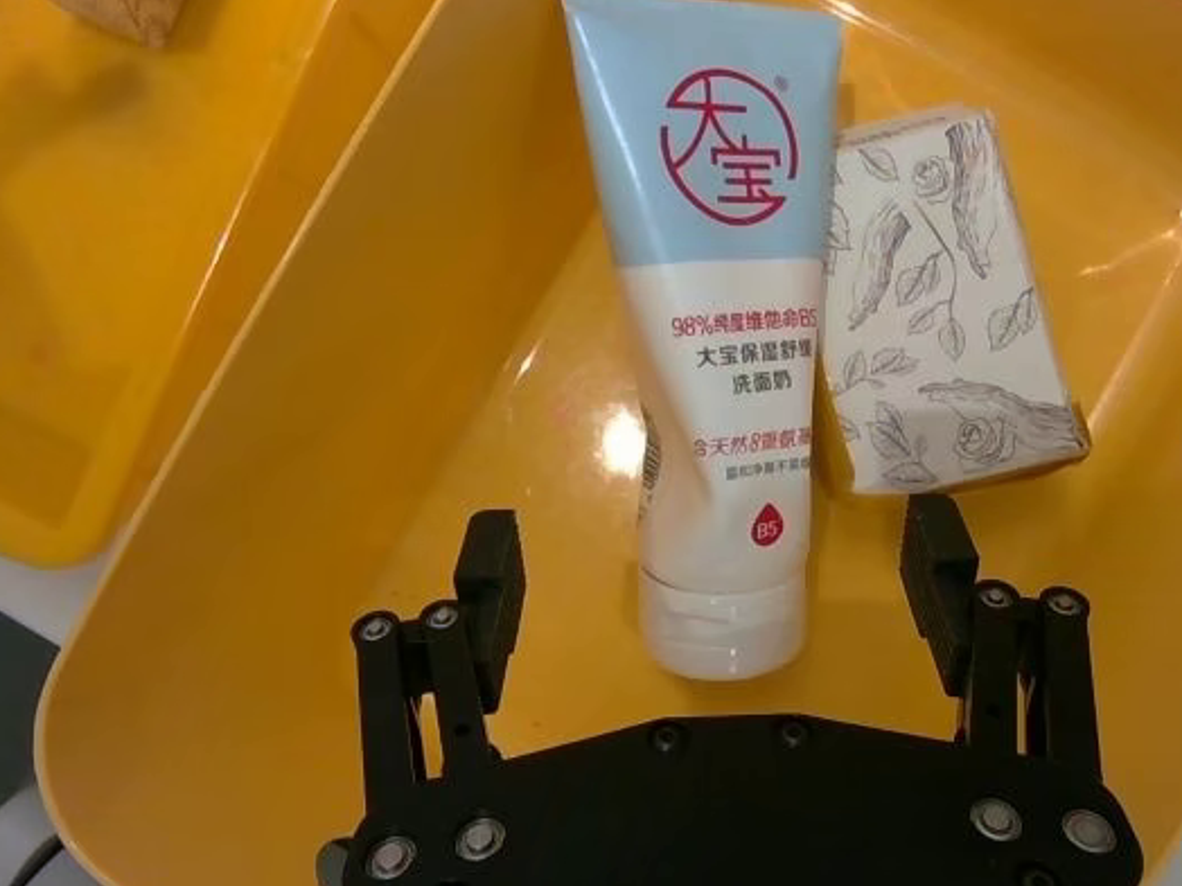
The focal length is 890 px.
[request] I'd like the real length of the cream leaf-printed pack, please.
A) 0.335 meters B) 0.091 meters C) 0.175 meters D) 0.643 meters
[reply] B) 0.091 meters
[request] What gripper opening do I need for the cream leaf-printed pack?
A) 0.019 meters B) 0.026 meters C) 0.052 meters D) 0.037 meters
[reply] C) 0.052 meters
